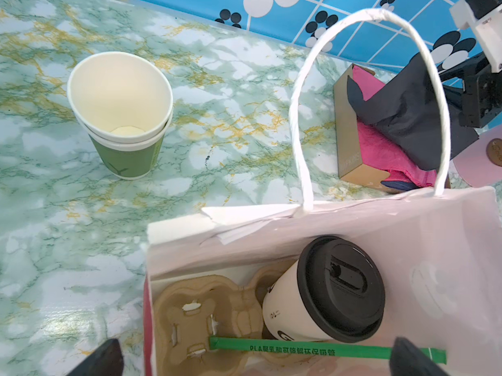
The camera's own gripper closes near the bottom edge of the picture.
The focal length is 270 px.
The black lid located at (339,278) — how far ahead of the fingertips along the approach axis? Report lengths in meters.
Roughly 0.118 m.
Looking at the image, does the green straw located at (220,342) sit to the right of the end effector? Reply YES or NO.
NO
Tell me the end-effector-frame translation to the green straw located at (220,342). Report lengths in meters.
Move the gripper 0.034 m to the left, 0.188 m down and 0.145 m forward.
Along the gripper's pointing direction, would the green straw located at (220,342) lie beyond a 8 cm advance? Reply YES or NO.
YES
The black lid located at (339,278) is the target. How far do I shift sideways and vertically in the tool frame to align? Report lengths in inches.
The sideways and vertical offset from the gripper's axis to the black lid located at (339,278) is 3.0 in to the right and 2.9 in down.
